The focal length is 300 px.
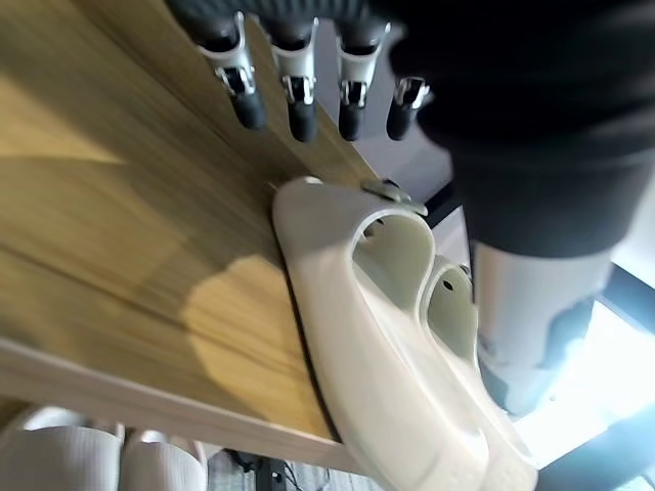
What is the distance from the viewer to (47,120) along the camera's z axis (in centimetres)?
9.0

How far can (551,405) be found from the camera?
0.188 metres

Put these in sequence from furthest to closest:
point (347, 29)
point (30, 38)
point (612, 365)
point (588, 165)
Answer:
point (612, 365) > point (30, 38) > point (347, 29) > point (588, 165)

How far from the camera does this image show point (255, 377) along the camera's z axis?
0.327 feet

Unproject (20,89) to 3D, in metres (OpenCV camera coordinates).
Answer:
(-0.090, -0.044, 0.088)

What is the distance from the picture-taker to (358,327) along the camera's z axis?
0.122 meters

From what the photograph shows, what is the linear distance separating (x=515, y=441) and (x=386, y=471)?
0.081 m

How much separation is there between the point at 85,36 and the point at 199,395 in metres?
0.150

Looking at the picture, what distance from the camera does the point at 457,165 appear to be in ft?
0.211

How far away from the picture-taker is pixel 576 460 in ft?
0.395

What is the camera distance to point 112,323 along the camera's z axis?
0.074 metres

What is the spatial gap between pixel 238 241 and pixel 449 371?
115mm

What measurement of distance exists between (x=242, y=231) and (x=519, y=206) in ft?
0.369

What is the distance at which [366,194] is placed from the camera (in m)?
0.153

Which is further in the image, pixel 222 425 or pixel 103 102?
pixel 103 102

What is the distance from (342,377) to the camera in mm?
119

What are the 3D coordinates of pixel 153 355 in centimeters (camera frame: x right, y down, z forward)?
(-4.5, 2.8, 7.7)

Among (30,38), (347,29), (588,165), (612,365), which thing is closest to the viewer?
(588,165)

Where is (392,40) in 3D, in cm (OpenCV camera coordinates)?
(4.3, -14.9, 22.6)

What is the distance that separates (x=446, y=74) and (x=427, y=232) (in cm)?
11.8

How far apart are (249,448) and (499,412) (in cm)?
12.3

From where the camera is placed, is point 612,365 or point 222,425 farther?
point 612,365

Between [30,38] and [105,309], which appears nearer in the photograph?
[105,309]
